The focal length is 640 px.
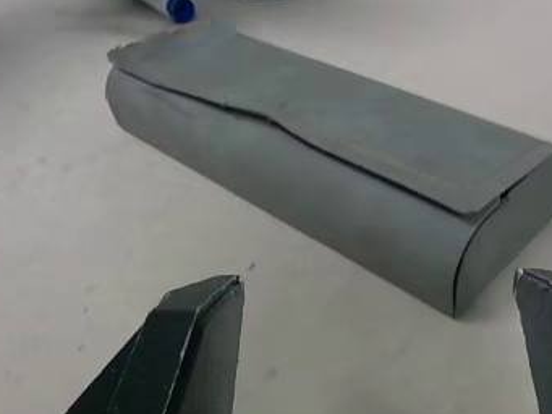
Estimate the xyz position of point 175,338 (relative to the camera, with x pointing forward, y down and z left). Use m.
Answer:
(0.075, 0.016, 0.012)

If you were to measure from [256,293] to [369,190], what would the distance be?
4.0 cm

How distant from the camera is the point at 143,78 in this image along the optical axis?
216mm

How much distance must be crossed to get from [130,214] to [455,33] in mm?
168

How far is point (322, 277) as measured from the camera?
171 millimetres

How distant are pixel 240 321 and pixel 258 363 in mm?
44

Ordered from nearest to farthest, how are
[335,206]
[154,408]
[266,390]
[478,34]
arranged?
[154,408]
[266,390]
[335,206]
[478,34]

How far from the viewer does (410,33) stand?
286 millimetres

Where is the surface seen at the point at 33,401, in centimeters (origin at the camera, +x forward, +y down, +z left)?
(14.6, 4.5, 5.5)

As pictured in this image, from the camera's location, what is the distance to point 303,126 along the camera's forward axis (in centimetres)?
17.8

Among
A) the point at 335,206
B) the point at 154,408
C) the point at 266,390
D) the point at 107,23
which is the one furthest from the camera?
the point at 107,23

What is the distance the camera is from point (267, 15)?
32.0 centimetres

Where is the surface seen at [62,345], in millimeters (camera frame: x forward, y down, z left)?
(159, 34, 53)

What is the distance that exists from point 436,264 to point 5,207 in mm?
140

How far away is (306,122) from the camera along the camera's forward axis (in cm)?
18.0

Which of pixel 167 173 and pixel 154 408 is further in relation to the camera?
pixel 167 173

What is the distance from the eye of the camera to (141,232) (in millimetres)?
193

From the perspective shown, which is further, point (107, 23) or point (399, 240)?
point (107, 23)

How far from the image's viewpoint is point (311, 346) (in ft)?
0.497

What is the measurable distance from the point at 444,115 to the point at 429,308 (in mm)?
54

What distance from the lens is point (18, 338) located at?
162 mm
